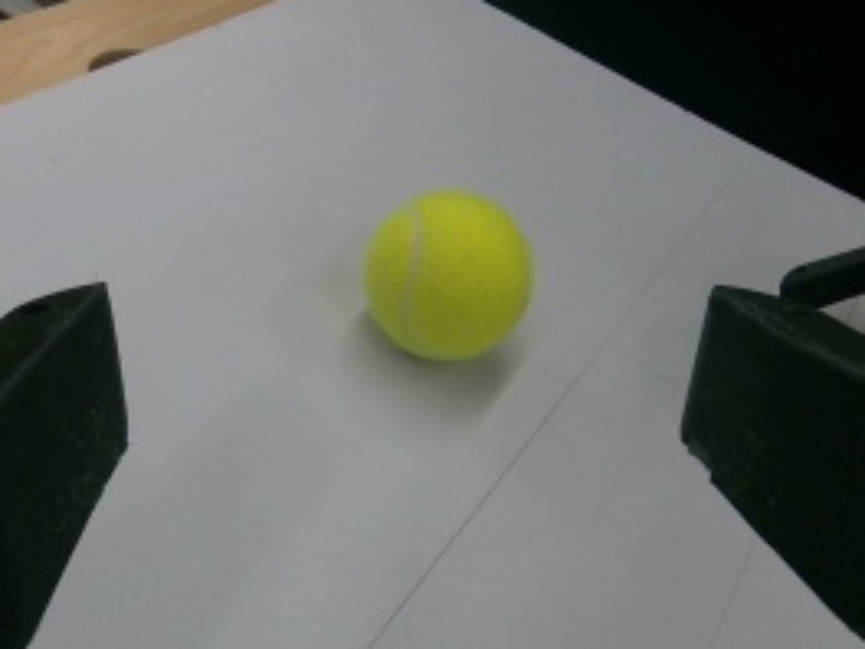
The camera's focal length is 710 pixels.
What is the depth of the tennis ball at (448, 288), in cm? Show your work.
True size: about 6.3 cm
Endpoints: (448, 191), (448, 358)
Size in the image = 358 - 191 = 167 px
Depth = focal length * true size / size in the image = 710 * 6.3 / 167 = 26.8 cm
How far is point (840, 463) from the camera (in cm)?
7.5
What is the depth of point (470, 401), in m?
0.294
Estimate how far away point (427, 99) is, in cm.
43.9
